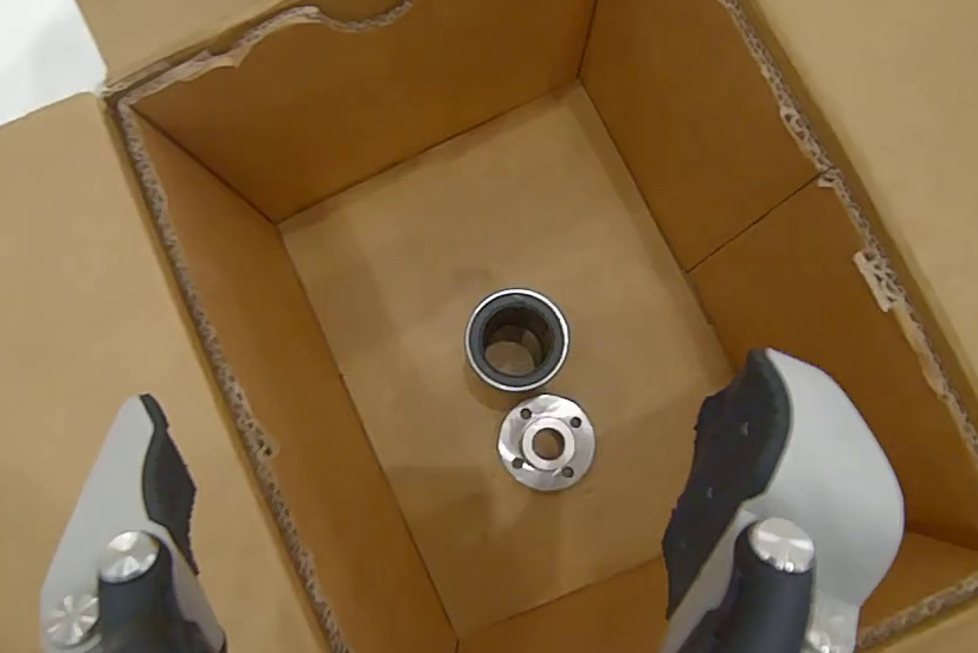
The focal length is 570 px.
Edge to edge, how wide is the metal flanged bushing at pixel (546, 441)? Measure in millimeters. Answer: 56
